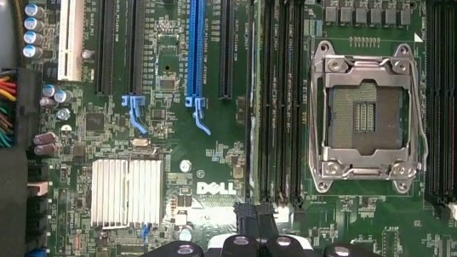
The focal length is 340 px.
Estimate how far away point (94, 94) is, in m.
0.225
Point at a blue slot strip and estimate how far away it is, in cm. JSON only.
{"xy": [194, 100], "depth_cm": 21.7}
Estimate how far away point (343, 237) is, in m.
0.227
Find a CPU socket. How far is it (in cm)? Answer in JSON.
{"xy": [364, 103], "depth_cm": 22.8}
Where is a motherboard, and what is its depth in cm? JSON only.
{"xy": [270, 81], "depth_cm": 22.7}
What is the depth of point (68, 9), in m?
0.213
